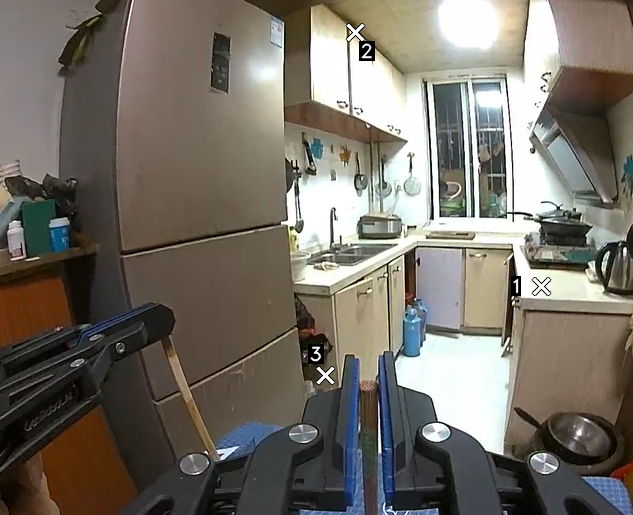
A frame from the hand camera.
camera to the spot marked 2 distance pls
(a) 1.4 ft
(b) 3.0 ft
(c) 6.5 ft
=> (c) 6.5 ft
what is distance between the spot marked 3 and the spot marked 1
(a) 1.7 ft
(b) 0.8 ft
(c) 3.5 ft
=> (c) 3.5 ft
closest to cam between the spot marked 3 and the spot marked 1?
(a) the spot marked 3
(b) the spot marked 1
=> (b) the spot marked 1
